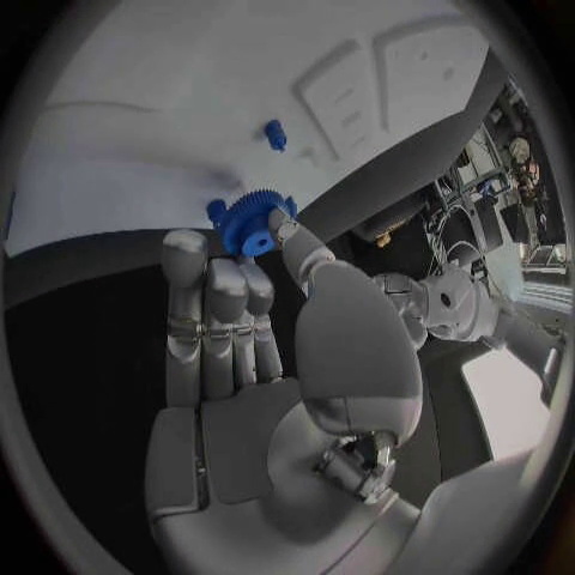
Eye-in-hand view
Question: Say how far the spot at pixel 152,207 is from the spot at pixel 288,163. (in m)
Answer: About 0.136 metres apart.

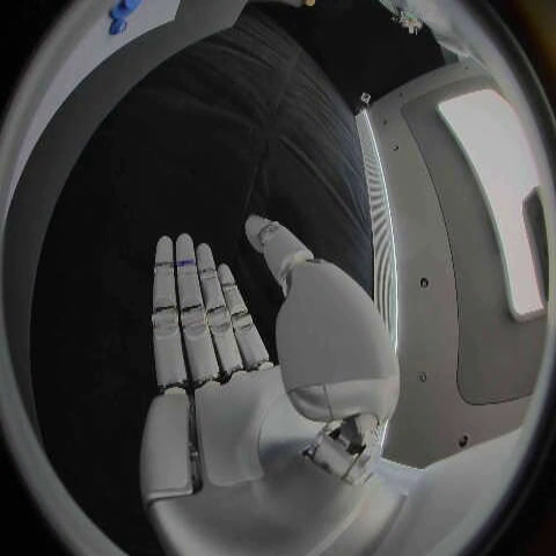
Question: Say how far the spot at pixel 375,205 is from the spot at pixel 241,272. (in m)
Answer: About 1.434 metres apart.

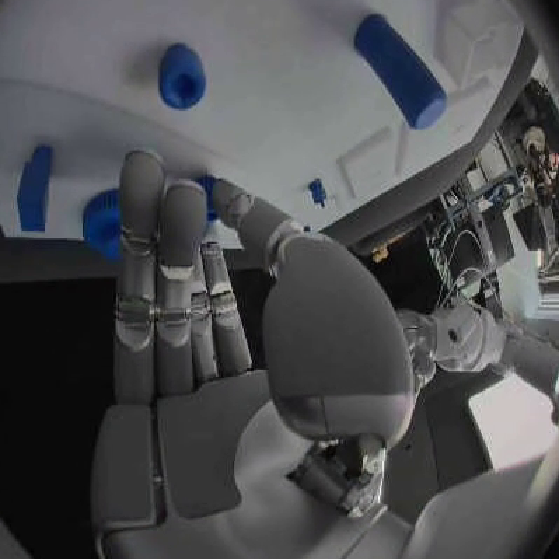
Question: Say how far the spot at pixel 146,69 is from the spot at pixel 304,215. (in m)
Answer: About 0.213 metres apart.

